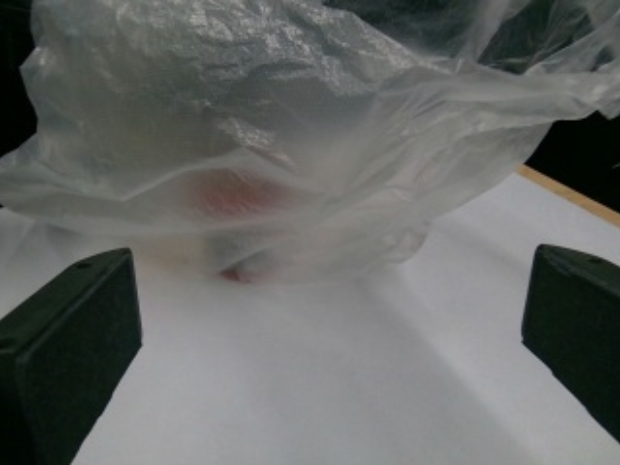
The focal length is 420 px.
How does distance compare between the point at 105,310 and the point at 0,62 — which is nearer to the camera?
the point at 105,310

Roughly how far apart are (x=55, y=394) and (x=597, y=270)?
0.095 meters

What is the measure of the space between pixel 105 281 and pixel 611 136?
160.3 centimetres

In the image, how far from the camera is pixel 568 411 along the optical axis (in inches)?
9.34

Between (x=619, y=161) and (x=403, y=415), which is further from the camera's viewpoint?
(x=619, y=161)

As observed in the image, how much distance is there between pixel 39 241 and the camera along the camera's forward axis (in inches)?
13.61

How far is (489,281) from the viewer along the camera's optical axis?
1.045 feet

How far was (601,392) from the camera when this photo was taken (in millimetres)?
76

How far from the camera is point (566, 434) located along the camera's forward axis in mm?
227

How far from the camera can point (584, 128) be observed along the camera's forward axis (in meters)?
1.342

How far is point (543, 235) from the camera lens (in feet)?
1.192

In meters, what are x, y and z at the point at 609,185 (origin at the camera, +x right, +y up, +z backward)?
(1.002, 0.159, -1.440)

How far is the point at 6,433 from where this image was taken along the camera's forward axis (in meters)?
0.057

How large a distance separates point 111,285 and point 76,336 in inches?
0.50

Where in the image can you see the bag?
(272, 126)

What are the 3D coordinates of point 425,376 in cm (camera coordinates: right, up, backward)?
(6.8, -8.6, -25.3)

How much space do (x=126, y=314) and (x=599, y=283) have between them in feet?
0.291

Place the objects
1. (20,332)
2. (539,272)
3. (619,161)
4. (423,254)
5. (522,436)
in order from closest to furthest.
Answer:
(20,332) < (539,272) < (522,436) < (423,254) < (619,161)
